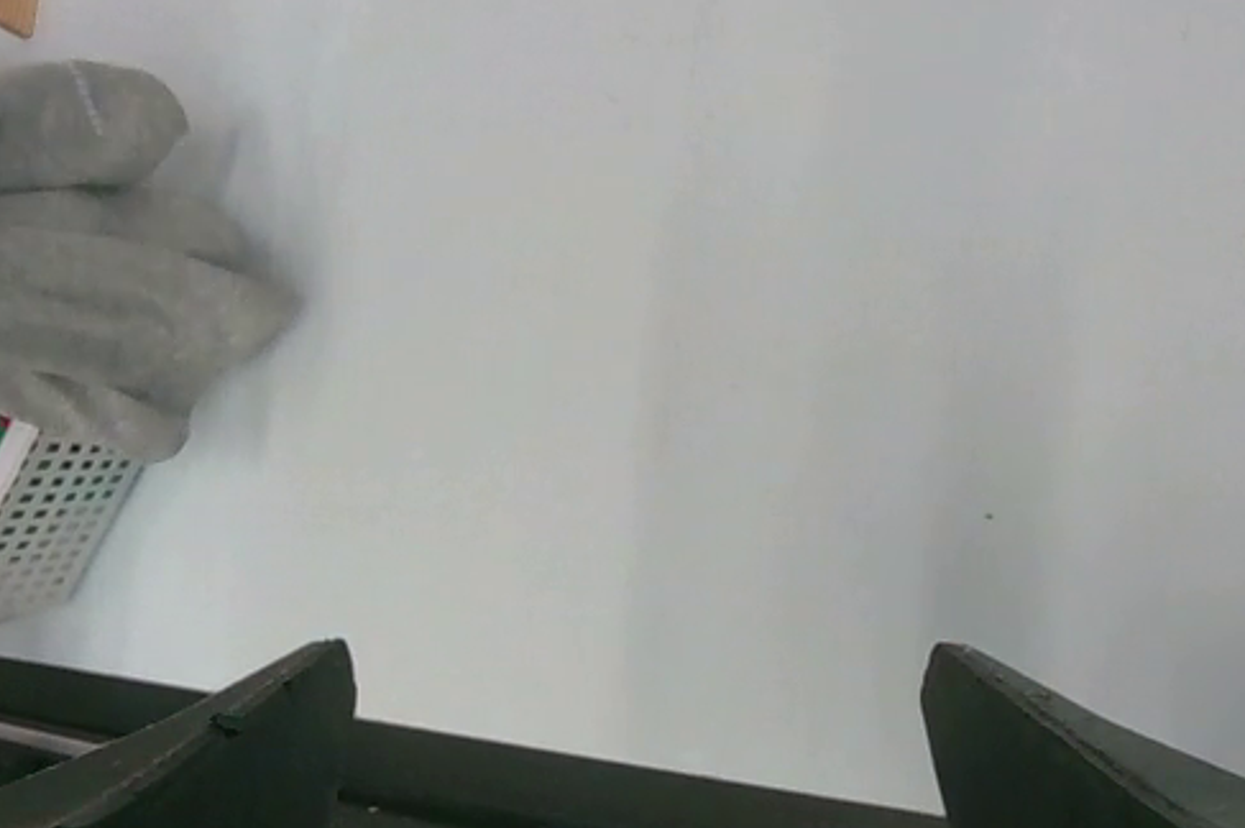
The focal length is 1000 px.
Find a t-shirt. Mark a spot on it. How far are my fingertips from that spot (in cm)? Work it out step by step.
Where the fingertips would meet: pixel (637, 664), depth ≈ 14.9 cm
T-shirt: pixel (47, 290), depth ≈ 46.7 cm
Ahead = object depth - fingertip depth = 46.7 - 14.9 = 31.8 cm
Right of the fingertips ≈ -28.1 cm
Down from the fingertips ≈ -14.0 cm
Total distance = sqrt(ahead^2 + right^2 + down^2) = sqrt(31.8^2 + (-28.1)^2 + (-14.0)^2) = 44.7 cm
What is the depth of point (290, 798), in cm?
12.5
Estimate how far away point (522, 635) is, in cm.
45.4
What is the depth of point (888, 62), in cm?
39.8
